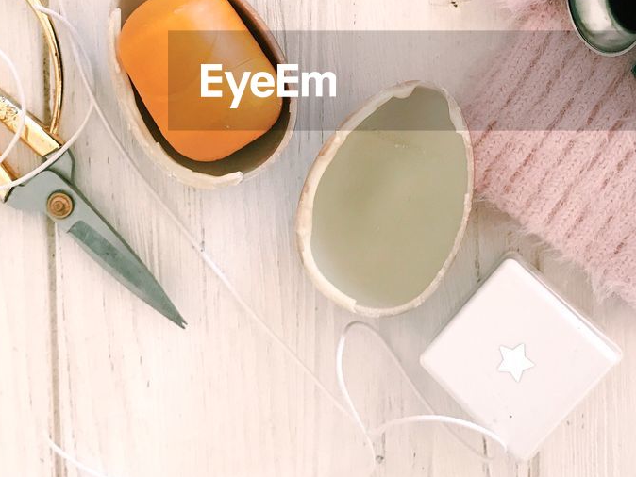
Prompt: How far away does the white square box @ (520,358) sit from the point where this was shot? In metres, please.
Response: Somewhere near 0.290 m.

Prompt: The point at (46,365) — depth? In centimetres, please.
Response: Maybe 30.5 cm.

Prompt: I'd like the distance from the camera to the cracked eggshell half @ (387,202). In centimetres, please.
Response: It's 29.1 cm away.

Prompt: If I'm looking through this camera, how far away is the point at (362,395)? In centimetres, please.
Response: About 30.5 cm from the camera.

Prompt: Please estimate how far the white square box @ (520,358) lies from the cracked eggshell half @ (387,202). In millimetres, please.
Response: About 48 mm.

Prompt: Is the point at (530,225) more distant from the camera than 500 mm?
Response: no

